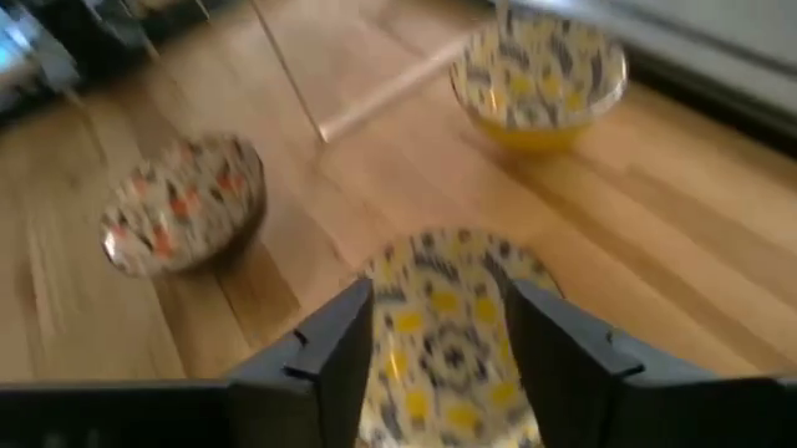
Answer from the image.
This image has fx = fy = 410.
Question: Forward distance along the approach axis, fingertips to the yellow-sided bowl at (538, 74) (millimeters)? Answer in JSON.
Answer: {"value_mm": 259}

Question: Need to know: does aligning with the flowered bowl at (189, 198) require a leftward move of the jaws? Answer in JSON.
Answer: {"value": true}

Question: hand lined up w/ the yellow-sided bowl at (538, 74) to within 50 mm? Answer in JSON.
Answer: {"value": false}

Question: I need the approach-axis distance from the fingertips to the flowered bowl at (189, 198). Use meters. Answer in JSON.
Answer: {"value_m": 0.220}

